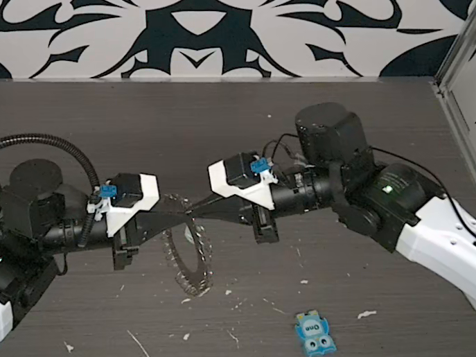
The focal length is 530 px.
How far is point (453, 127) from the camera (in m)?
1.20
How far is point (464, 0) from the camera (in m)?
1.12
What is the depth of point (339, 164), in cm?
57.1
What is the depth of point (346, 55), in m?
1.23
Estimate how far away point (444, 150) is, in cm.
114.4
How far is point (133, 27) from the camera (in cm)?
115.3
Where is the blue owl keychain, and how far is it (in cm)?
(314, 331), 85.0 cm
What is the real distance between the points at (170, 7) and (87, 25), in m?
0.19
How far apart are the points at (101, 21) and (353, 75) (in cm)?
61.9
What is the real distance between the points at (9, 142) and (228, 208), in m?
0.26
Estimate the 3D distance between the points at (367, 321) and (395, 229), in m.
0.43
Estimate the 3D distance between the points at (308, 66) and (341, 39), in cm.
9.6
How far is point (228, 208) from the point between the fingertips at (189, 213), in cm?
6.2
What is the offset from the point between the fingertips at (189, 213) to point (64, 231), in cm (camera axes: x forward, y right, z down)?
-4.4, -14.8, 1.5
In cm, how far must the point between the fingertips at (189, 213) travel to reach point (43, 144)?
22.5
